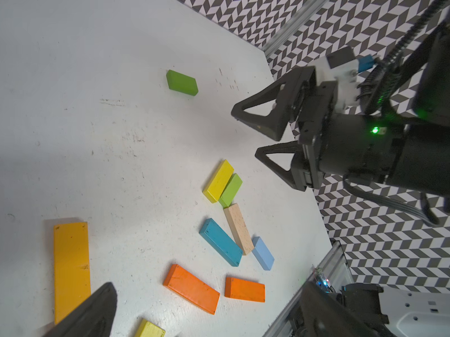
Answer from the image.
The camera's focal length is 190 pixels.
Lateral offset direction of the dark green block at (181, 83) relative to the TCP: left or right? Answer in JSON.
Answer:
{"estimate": "left"}
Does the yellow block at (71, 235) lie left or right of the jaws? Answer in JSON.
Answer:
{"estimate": "left"}
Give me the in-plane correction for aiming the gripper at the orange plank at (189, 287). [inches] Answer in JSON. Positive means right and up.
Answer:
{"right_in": -0.6, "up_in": -6.2}
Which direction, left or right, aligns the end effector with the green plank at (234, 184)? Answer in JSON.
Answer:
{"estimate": "right"}
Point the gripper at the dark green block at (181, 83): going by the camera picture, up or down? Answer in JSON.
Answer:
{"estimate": "up"}
